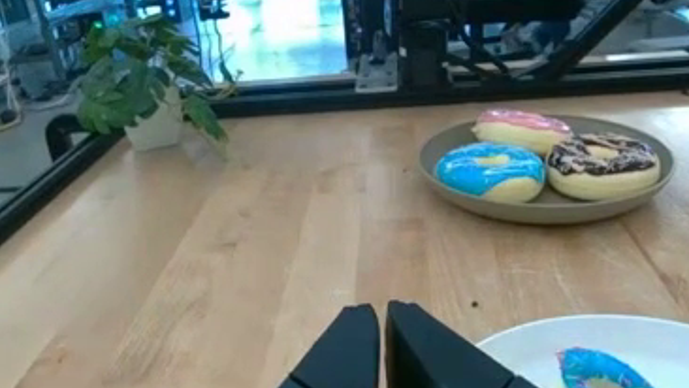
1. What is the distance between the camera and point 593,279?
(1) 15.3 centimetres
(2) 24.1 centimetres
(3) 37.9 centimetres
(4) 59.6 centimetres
3
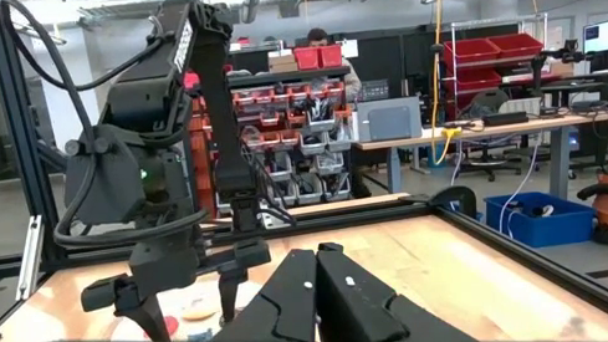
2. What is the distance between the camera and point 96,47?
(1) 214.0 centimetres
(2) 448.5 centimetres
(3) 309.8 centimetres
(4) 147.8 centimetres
2
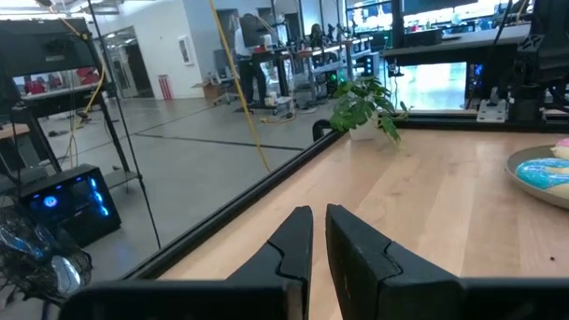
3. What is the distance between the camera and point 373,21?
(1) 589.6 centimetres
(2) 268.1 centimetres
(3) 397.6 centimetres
3
